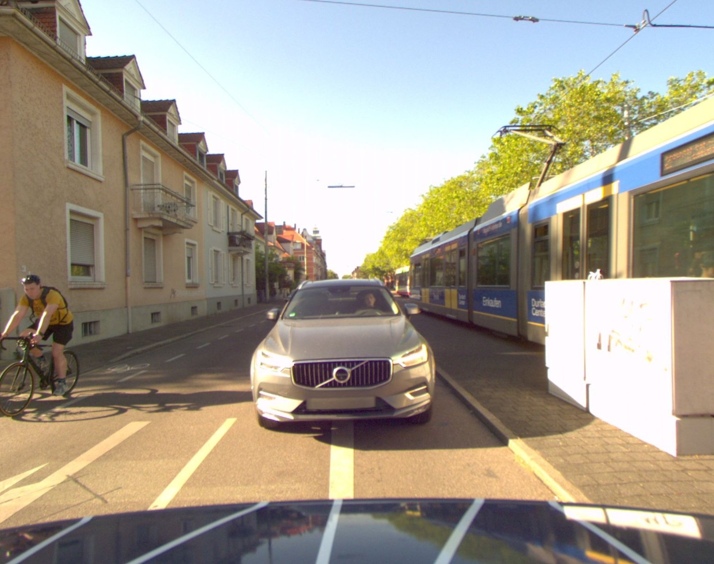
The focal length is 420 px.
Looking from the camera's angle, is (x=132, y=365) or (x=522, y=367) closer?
(x=522, y=367)

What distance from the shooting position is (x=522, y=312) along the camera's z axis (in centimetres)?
840

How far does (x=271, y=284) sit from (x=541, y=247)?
1345 inches

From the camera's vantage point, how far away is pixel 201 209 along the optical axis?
21.3 metres

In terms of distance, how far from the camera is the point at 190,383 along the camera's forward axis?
7.47m

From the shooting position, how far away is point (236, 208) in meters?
28.5

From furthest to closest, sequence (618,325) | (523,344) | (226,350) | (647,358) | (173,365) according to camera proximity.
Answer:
(226,350), (173,365), (523,344), (618,325), (647,358)

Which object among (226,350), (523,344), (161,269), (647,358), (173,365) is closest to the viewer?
(647,358)

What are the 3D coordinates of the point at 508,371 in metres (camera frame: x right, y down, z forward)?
(2.59, 1.55, 7.33)

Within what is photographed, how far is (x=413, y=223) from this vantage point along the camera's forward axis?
261 feet

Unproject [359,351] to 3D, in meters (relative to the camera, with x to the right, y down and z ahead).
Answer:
(0.01, 0.69, 4.16)

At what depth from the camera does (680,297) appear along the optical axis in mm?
3419

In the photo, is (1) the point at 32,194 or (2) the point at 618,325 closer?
(2) the point at 618,325

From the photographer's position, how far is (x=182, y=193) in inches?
738

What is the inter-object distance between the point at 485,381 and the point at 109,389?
647 centimetres

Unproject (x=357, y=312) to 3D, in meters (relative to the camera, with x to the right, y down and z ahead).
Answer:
(-0.03, 0.54, 7.33)

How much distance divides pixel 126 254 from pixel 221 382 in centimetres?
850

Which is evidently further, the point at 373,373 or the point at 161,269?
the point at 161,269

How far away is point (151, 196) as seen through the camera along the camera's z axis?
52.8ft

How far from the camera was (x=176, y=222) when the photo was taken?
1545 cm

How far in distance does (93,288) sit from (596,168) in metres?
12.5

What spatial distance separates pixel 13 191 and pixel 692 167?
12.0 meters

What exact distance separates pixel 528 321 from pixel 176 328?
13.6 metres
